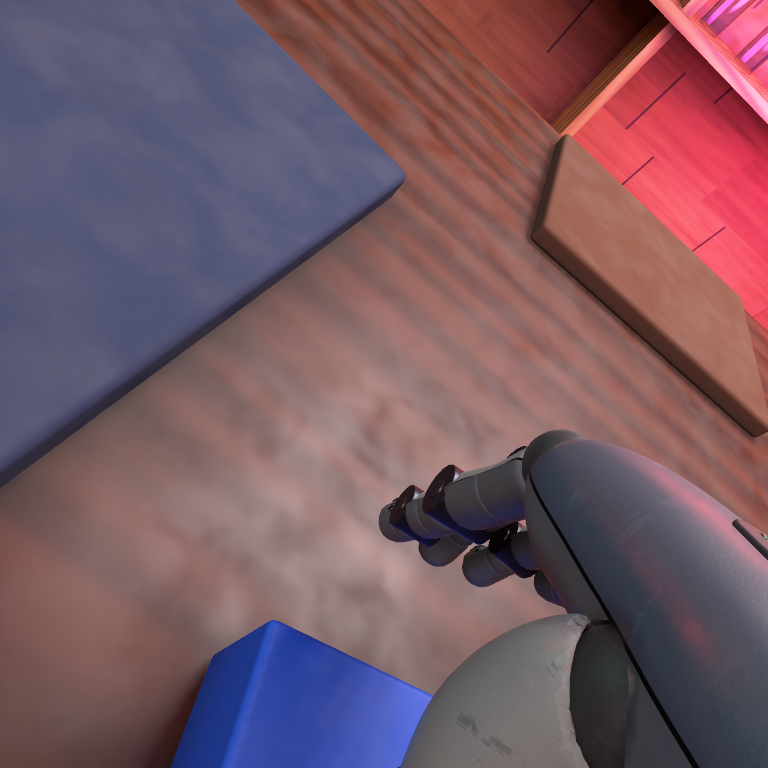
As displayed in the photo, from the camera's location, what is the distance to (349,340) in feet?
1.250

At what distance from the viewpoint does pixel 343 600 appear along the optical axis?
0.287 meters

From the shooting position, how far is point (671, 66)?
1937 millimetres

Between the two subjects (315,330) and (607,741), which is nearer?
(607,741)

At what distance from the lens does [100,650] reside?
221 mm

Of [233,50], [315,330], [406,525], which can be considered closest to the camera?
[406,525]

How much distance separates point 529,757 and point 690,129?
231.4 centimetres

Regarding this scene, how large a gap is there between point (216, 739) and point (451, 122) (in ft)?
1.942

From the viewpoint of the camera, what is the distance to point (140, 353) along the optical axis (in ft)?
0.851

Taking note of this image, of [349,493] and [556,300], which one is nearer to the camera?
[349,493]

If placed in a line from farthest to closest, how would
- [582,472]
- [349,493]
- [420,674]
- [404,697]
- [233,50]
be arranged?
[233,50] → [349,493] → [420,674] → [404,697] → [582,472]

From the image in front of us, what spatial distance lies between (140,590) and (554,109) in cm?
219.7

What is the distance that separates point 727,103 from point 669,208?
35.3cm

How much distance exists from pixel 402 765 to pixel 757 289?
8.395 ft

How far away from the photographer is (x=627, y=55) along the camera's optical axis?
1829mm

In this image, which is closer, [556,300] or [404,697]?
[404,697]

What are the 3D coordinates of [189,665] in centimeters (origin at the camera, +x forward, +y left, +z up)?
(23.5, 7.1, -10.2)

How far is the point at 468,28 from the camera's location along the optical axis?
203.1 cm

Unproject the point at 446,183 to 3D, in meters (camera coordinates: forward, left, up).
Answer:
(0.565, -0.054, 0.175)

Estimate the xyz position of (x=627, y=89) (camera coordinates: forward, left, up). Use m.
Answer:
(2.008, -0.754, 0.912)

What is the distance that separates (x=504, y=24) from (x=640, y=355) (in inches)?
69.25

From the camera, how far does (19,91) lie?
295mm

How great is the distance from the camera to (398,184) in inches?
18.26
